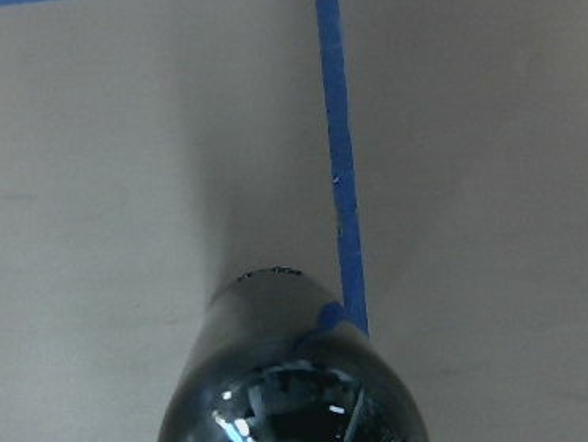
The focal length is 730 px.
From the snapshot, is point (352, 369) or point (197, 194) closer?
point (352, 369)

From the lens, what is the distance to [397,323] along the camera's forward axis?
338mm

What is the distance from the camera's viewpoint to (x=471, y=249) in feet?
1.107

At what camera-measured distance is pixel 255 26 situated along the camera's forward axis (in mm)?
322

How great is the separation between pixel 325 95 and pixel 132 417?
17.1 centimetres

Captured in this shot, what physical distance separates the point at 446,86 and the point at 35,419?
0.240m

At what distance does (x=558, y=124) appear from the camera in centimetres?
33.5

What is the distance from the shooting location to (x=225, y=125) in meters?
0.325

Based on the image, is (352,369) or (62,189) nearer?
(352,369)

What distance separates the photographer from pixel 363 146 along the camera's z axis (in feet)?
1.082

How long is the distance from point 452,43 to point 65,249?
19.3cm

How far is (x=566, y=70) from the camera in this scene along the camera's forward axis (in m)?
0.333

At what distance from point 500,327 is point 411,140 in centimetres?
9.6

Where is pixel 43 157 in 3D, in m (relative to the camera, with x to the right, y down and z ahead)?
(-0.110, -0.028, 0.321)

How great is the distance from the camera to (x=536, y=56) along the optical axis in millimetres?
332

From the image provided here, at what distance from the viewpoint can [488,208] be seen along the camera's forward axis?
33.6 cm

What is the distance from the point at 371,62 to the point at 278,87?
0.042m

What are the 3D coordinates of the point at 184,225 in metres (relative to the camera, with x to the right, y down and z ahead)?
(-0.049, 0.002, 0.328)

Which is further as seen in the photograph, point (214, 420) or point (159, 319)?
point (159, 319)

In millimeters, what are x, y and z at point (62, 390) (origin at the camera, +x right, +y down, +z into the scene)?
(-107, 78, 330)

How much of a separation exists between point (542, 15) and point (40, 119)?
22.3 cm
